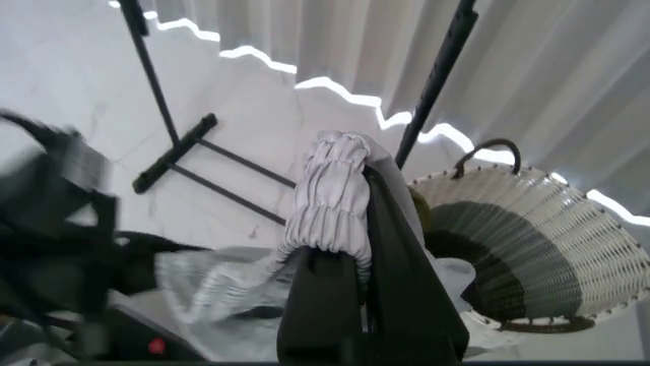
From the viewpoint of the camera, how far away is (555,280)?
2.571ft

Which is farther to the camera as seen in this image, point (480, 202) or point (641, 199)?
point (641, 199)

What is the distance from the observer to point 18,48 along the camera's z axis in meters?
1.471

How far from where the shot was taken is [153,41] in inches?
61.45

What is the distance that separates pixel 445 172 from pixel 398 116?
793 millimetres

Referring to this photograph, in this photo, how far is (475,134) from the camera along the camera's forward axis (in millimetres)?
1334

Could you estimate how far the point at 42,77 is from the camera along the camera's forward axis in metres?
1.387

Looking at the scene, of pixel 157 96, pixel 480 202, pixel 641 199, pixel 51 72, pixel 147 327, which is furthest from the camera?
pixel 51 72

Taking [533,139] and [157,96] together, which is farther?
[533,139]

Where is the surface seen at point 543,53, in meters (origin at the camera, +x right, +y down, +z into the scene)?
(0.699, -0.411, 1.022)

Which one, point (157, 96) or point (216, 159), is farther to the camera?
point (216, 159)

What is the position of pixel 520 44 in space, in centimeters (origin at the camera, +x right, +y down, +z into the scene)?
(63.4, -44.6, 103.7)

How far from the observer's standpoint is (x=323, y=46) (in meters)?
1.386

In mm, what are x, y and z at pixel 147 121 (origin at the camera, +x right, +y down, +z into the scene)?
(-692, -247, 1295)

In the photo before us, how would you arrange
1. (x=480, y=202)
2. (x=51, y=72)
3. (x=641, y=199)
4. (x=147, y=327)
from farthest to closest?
(x=51, y=72) > (x=641, y=199) > (x=480, y=202) > (x=147, y=327)

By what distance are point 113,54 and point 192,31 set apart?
38.0 cm

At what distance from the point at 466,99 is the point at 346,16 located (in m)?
0.556

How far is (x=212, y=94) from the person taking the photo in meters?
1.409

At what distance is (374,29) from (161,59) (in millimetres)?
970

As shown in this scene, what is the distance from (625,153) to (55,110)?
2.097m

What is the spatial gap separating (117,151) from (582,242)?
56.44 inches

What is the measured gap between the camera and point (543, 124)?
1185 mm

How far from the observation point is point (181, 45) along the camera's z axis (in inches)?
61.71
